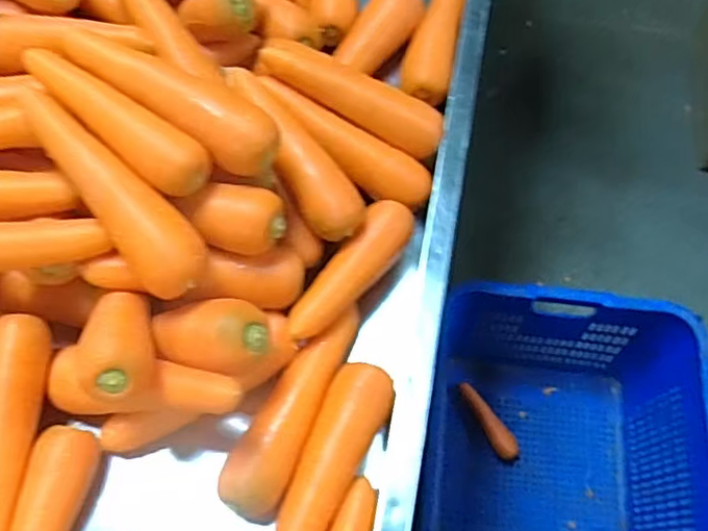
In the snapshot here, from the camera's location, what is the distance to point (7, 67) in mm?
498

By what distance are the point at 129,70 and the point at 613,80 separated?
1.29 meters

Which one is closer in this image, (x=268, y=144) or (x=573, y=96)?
(x=268, y=144)

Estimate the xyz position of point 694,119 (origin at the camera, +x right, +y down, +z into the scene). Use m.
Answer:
(0.713, -0.306, 1.373)

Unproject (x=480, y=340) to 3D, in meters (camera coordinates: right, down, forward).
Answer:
(0.231, 0.138, 1.197)

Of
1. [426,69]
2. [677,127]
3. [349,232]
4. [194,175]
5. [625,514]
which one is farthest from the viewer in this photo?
[677,127]

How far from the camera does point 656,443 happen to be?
110.4 centimetres

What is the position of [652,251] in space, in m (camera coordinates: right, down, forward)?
(0.623, -0.029, 1.370)

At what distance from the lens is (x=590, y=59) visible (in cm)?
148.3

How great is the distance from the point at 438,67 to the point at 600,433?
2.857 feet

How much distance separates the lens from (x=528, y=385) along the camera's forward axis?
4.091ft

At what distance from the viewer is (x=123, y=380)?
0.40m

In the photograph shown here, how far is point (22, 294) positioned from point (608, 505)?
1.04 meters

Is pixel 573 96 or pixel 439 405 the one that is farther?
pixel 573 96

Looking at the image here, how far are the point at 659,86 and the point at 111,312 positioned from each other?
4.401 feet

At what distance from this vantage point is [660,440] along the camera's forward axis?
109.3 cm

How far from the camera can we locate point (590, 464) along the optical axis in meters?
1.19

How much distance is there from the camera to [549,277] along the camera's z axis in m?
1.34

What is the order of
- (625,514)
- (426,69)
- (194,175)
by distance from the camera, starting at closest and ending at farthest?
(194,175)
(426,69)
(625,514)

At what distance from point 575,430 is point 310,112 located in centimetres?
92.0

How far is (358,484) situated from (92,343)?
0.20m

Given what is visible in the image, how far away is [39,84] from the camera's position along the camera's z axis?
460 millimetres

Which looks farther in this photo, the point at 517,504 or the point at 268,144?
the point at 517,504
